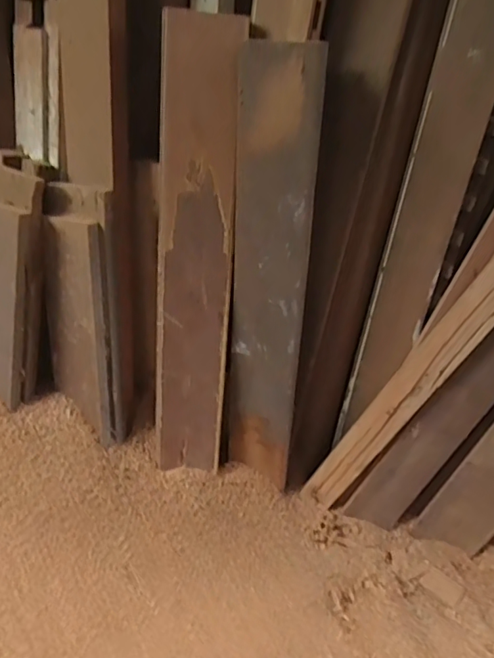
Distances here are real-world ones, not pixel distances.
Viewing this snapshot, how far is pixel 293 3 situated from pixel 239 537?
0.964 m

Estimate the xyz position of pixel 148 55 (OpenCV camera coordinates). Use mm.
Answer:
(-156, -436, 829)

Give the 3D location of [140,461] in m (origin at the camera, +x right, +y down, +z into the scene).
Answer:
(-0.220, 0.272, 1.071)

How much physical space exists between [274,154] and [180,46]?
202mm

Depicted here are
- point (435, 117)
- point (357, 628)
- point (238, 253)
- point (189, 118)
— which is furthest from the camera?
point (357, 628)

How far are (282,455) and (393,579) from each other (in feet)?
1.133

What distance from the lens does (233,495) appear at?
1.096 metres

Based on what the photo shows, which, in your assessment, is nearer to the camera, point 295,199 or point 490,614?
point 295,199

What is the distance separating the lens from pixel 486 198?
2.676 ft

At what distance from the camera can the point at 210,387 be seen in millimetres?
1009

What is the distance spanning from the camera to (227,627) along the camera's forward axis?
38.58 inches

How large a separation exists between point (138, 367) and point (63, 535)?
0.358 m

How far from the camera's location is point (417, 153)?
2.597 ft

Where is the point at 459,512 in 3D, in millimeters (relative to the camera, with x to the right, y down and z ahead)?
(437, 377, 1070)

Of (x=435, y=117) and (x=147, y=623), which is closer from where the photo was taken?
(x=435, y=117)

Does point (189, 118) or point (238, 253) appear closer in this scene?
point (189, 118)

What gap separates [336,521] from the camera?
1127mm

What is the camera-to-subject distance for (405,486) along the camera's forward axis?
43.08 inches

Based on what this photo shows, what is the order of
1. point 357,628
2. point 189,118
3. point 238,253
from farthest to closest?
point 357,628 > point 238,253 > point 189,118

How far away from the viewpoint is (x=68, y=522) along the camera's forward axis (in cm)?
102.9

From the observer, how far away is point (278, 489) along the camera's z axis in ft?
3.675

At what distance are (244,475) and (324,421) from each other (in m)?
0.205

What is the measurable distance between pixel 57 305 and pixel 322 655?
81.2 cm
